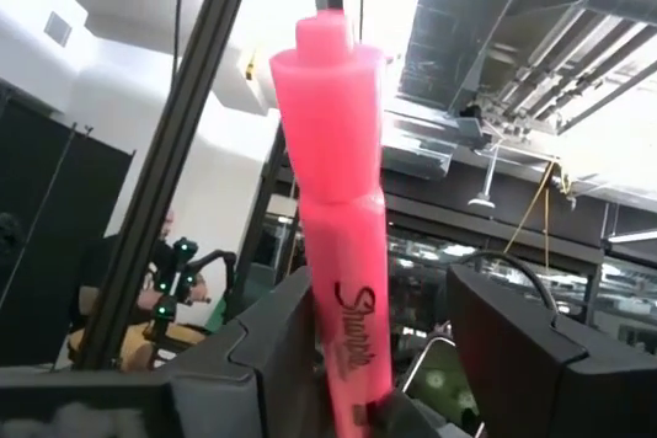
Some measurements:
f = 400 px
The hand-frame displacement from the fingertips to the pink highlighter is 1 centimetre left, 6 centimetres up and 3 centimetres back.
